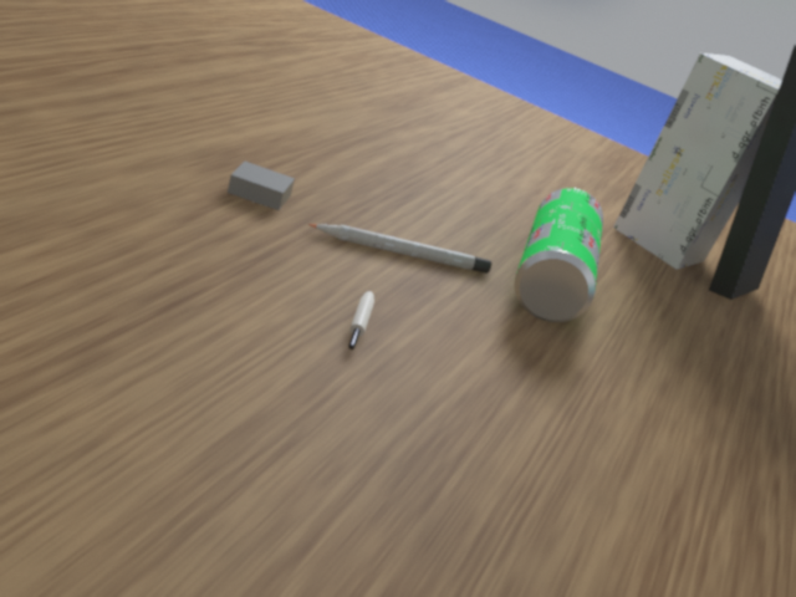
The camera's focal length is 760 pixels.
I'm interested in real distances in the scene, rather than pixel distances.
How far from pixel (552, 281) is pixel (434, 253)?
Around 8.7 cm
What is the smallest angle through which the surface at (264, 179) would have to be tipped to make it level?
Around 2°
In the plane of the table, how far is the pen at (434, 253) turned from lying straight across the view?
Around 3°
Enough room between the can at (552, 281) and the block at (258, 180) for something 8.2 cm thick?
Yes
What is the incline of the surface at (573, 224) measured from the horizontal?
Around 3°
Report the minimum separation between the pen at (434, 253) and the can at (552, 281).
Around 2.1 cm
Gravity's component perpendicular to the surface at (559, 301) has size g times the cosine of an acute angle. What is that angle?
Around 90°
